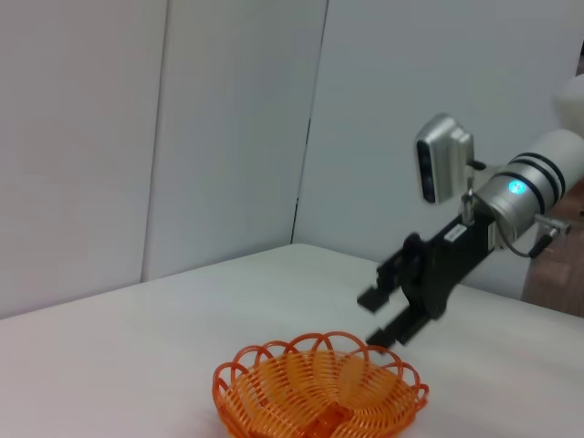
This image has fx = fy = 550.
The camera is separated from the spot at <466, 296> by 81.0 centimetres.
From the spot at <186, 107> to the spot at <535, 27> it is 49.3 centimetres.
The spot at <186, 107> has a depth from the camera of 66.2 centimetres.
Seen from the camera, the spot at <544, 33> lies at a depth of 77.0 centimetres.
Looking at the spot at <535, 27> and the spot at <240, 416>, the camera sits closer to the spot at <240, 416>.
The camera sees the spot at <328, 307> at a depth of 67.0 centimetres.
